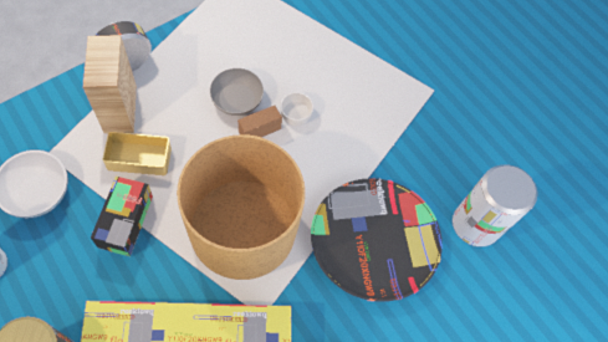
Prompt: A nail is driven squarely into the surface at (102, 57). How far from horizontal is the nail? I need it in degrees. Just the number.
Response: 90

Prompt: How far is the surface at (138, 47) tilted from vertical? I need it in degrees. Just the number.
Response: 0

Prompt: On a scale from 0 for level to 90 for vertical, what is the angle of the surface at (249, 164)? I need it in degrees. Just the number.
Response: 88

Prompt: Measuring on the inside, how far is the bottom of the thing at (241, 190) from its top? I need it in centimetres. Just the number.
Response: 12.0

